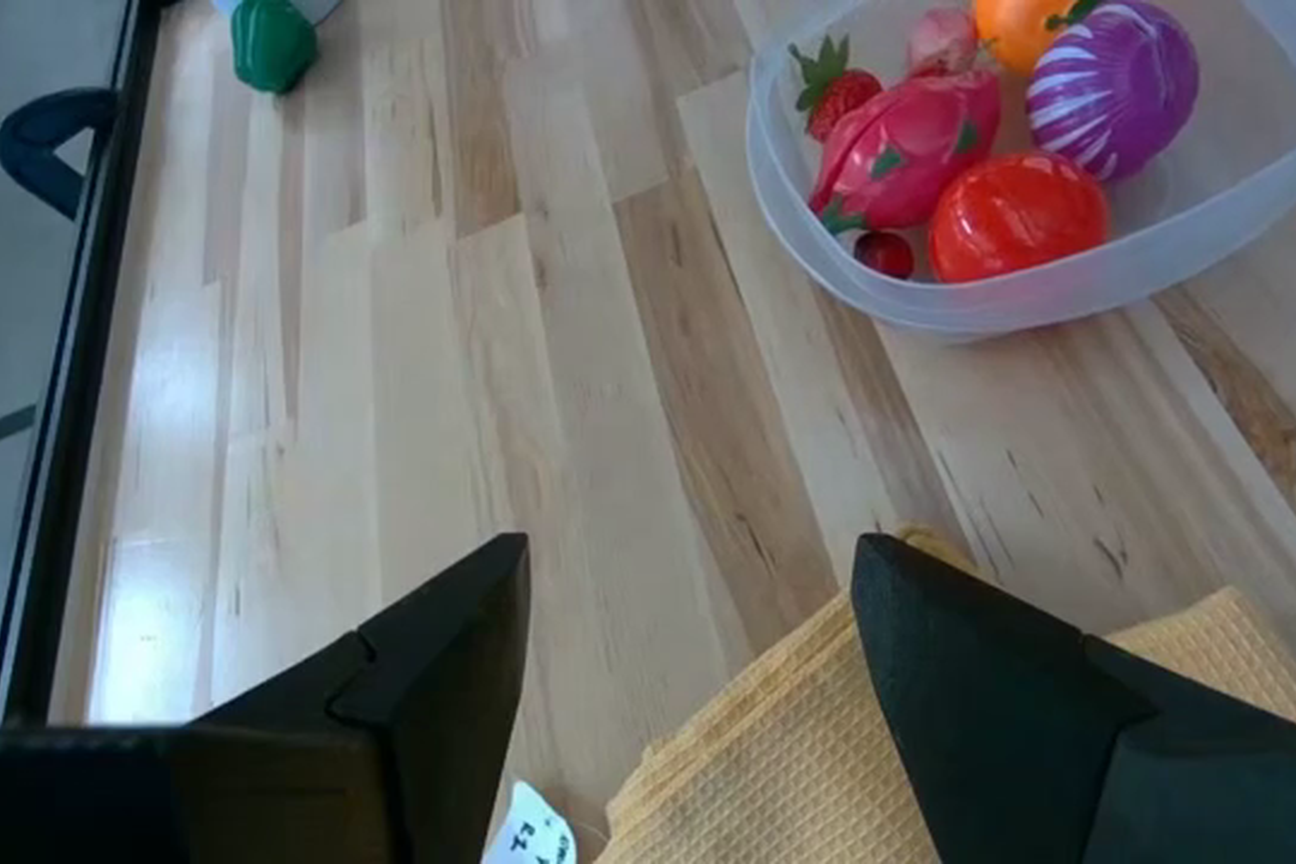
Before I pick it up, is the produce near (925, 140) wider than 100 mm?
No.
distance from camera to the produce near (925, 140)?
Maybe 27.4 cm.
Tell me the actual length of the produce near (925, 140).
7.0 cm.
